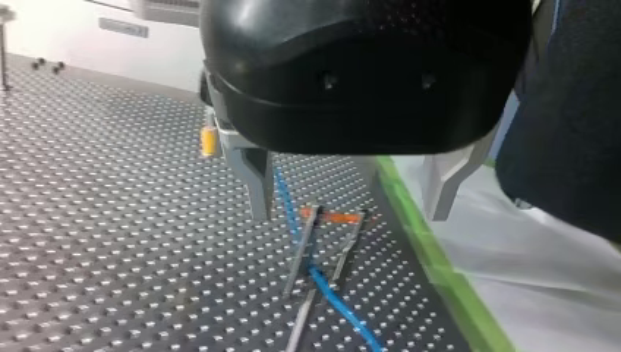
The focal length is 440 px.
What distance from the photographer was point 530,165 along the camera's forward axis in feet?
2.754

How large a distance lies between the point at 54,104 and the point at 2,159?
0.172m

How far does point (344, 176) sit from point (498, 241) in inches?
9.50

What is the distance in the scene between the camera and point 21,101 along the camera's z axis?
1.972 ft

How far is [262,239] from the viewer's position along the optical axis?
18.59 inches

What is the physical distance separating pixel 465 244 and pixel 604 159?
0.347 m

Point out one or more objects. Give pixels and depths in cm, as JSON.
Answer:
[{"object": "forked clip", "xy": [349, 245], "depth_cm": 23.3}]

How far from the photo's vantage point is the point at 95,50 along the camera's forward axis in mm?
1180

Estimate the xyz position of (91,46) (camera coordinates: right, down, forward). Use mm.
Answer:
(-589, -377, 1174)

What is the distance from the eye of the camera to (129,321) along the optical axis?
33.6 cm

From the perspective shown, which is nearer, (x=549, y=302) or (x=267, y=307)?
(x=267, y=307)

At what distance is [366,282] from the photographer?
1.509 ft

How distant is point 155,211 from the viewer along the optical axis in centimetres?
46.5

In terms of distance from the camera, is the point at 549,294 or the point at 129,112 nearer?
the point at 549,294

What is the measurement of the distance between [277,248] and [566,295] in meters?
0.364

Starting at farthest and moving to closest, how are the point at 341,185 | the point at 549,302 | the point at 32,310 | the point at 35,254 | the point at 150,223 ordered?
the point at 341,185 → the point at 549,302 → the point at 150,223 → the point at 35,254 → the point at 32,310

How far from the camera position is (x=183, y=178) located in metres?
0.541

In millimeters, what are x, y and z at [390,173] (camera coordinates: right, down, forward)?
(124, -27, 738)
